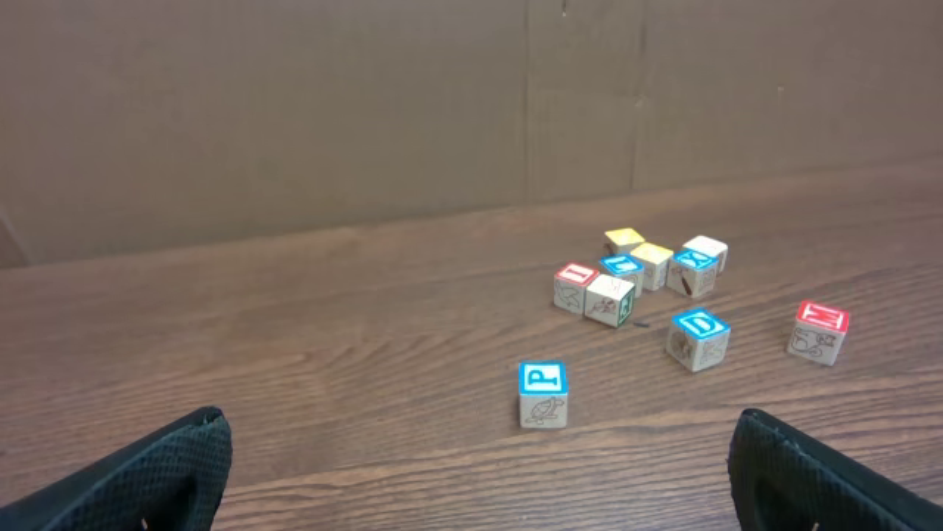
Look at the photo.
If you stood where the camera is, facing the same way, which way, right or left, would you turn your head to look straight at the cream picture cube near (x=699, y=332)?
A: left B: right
B: right
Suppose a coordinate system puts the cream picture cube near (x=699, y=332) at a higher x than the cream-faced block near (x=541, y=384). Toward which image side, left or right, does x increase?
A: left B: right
B: right
